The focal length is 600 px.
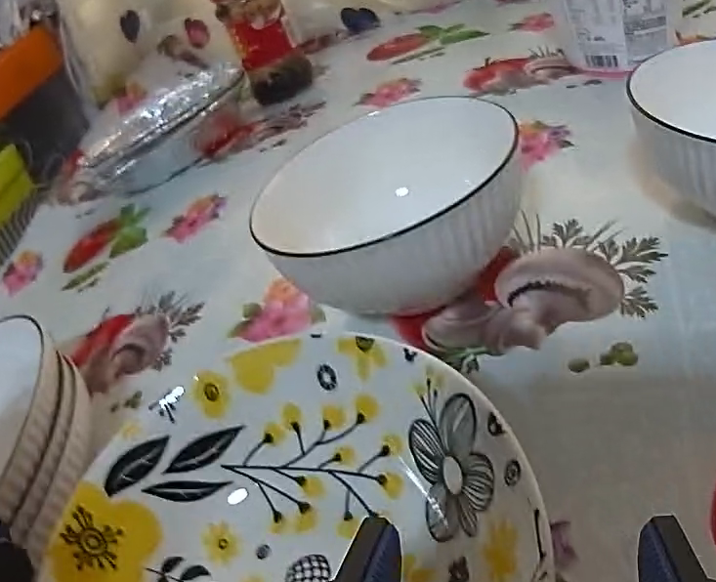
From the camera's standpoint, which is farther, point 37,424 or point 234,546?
point 37,424

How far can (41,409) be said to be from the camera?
0.25 metres

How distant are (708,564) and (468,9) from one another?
2.047ft

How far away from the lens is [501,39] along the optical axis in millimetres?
507

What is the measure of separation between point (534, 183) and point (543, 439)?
0.16 meters

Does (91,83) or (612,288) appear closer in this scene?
(612,288)

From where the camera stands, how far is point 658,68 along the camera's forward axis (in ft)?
0.80

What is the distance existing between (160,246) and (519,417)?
0.33m

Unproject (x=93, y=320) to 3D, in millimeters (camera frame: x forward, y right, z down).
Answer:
(406, -193, 15)

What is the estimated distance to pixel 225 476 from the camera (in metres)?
0.22

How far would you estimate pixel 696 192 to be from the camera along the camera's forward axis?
208mm

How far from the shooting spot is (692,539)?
0.14m

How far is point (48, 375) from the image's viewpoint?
0.27 meters

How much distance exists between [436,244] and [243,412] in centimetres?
9.2

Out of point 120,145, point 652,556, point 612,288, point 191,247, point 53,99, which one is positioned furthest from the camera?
point 53,99

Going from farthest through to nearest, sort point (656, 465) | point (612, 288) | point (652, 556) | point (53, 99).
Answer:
point (53, 99) → point (612, 288) → point (656, 465) → point (652, 556)

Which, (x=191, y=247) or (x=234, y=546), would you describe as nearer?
(x=234, y=546)

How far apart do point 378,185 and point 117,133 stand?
1.430ft

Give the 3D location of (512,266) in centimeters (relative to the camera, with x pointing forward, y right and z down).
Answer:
(26.5, 6.9, -1.2)

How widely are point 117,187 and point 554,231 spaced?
432mm

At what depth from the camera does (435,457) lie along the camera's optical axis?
0.17 m

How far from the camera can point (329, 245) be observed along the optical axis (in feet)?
0.94

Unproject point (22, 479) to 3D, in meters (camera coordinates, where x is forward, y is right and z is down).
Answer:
(0.228, -0.154, 0.074)
